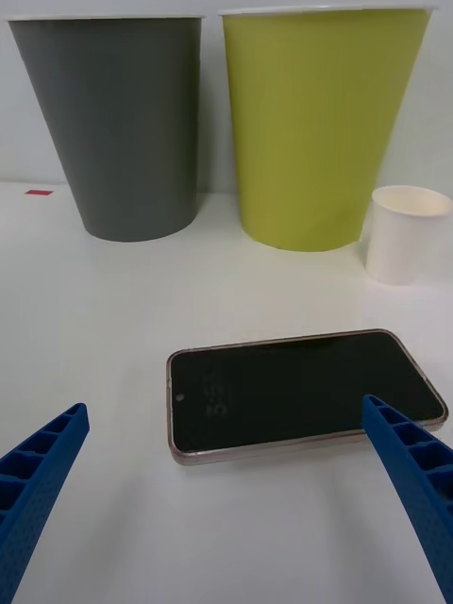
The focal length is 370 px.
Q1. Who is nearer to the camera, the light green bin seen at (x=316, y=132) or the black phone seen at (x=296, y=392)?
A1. The black phone, by the look of it.

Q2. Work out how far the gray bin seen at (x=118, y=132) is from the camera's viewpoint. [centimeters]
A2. It's roughly 37.9 cm from the lens.

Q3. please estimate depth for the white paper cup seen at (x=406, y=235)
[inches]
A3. The depth is 13.2 in.

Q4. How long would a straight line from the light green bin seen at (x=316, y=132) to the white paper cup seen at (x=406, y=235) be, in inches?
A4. 5.0 in or so.

